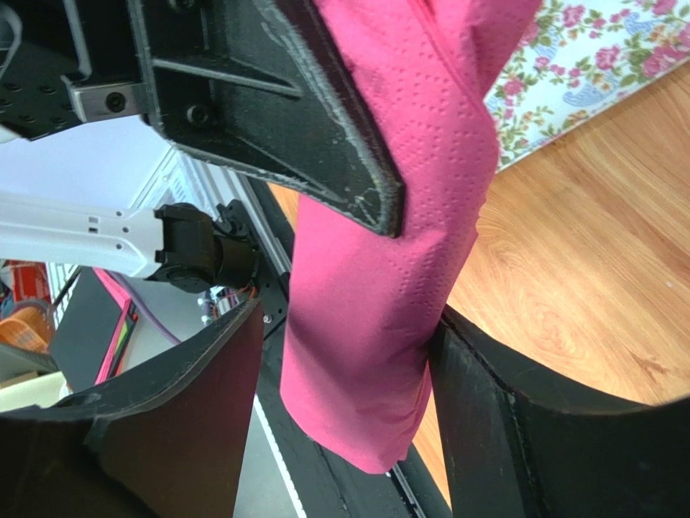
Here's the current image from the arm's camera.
Estimate the real-world distance between the point at column 374, row 203 and the point at column 115, row 345. Answer in millimeters. 795 millimetres
Need depth of the point at column 581, row 174 from the camera. Answer in millimeters. 378 millimetres
In this picture, how far from the camera is the point at column 218, row 326 in millimeters? 120 millimetres
i need the depth for the point at column 374, row 203
Answer in millimeters. 97 millimetres
Depth check: which is nearer the camera, the point at column 115, row 345 or the point at column 676, row 298? the point at column 676, row 298
Estimate the distance from the camera to the point at column 634, row 332. Answer in millimeters. 339 millimetres
How much is the distance from the point at column 581, row 174 to the point at column 676, row 298 in millimeters? 118 millimetres
